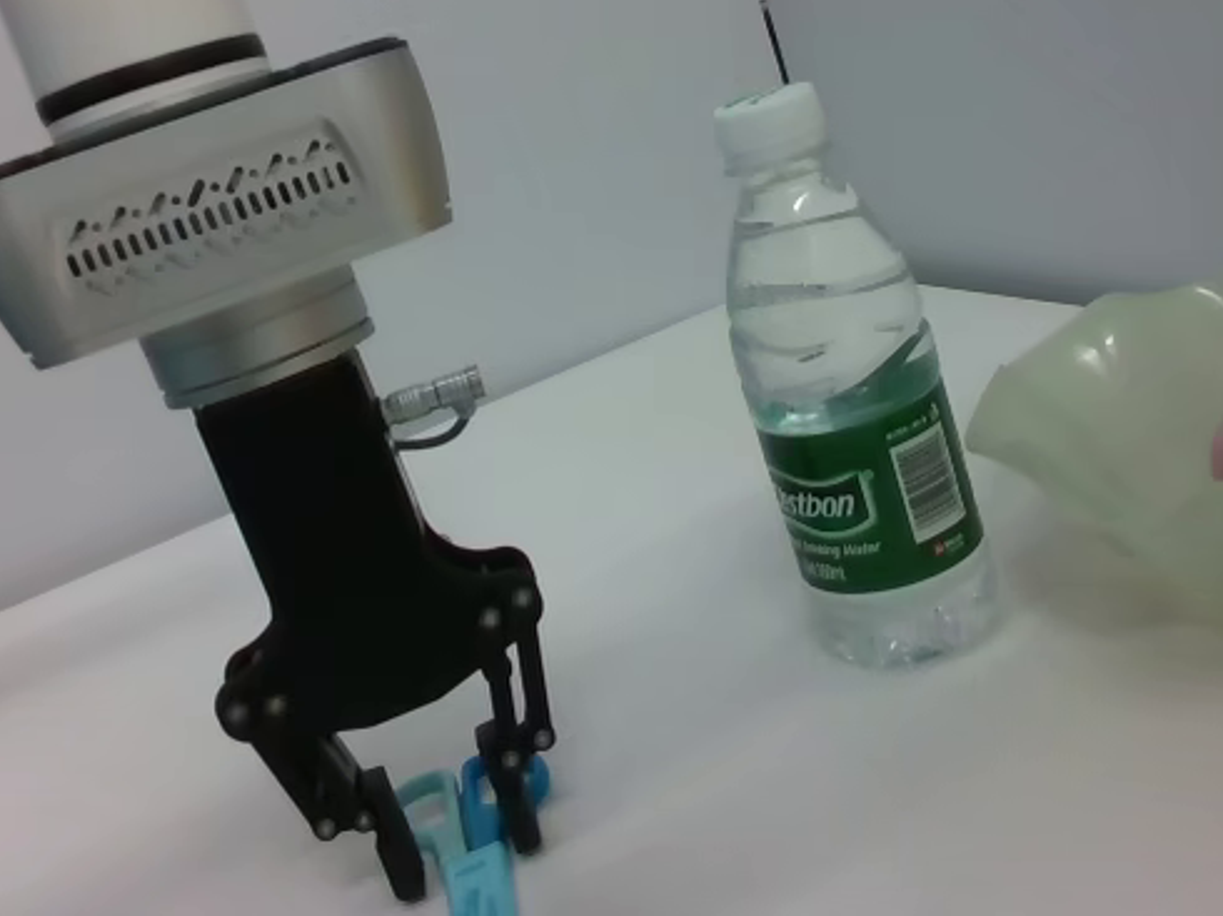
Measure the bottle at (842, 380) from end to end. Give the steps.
Actual size ≈ 17.7 cm
Edge pixels: (759, 96), (924, 657)
Size in pixels = √((924 - 759)² + (657 - 96)²) = 585 px
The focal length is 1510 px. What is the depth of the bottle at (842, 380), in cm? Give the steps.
Distance from the camera = focal length × actual size / size in pixels = 1510 × 17.7 / 585 = 45.7 cm
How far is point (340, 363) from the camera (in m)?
0.373
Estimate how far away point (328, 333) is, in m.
0.368
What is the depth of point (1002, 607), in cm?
48.7
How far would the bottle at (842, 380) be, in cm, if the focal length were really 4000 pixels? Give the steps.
Distance from the camera = focal length × actual size / size in pixels = 4000 × 17.7 / 585 = 121.0 cm
